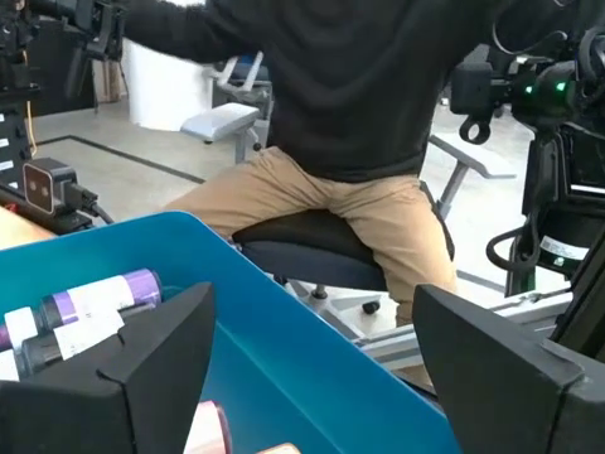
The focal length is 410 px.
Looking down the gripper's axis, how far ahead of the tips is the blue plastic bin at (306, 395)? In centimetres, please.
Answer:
11.6
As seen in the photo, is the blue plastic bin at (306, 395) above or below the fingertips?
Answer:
below
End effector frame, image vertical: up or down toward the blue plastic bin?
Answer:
down
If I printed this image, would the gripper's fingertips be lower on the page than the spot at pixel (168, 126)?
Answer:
yes
